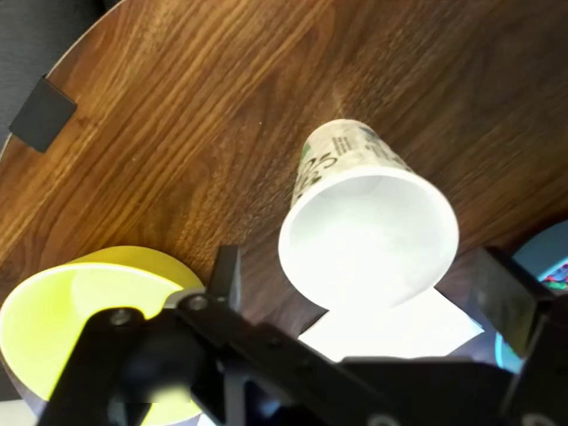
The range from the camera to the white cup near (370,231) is 27 centimeters.
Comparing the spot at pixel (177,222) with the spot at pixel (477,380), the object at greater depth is the spot at pixel (177,222).
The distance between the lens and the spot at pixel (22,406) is 124 centimeters.
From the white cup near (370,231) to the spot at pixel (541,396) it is 19 centimeters.
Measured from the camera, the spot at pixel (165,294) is 38 centimeters away.
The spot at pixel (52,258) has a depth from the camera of 37 centimeters.
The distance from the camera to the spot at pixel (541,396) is 8 centimeters.
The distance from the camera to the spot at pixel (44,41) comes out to 91 centimeters.
